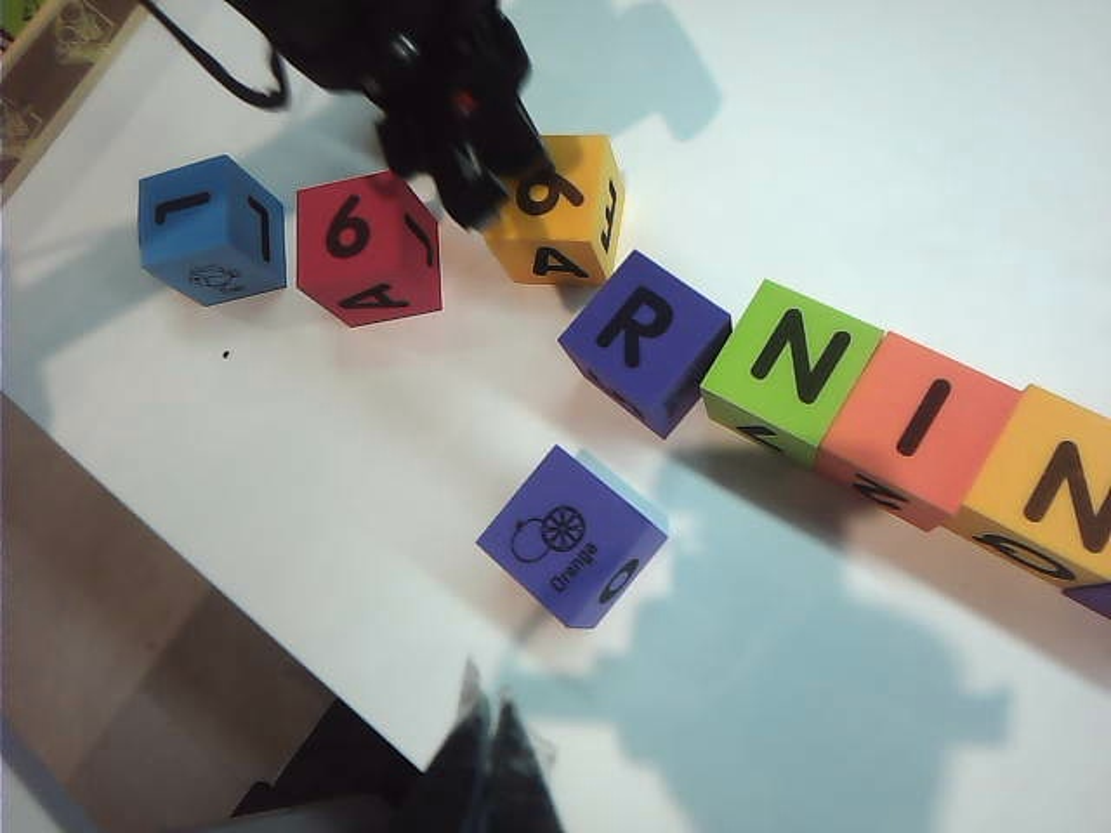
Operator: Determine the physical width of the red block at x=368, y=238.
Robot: About 0.070 m
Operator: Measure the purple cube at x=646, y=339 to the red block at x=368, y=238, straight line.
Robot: About 0.143 m
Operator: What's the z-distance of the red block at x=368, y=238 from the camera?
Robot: About 0.371 m
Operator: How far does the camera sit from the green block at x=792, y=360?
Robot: About 0.309 m
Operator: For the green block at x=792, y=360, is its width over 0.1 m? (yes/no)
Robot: No
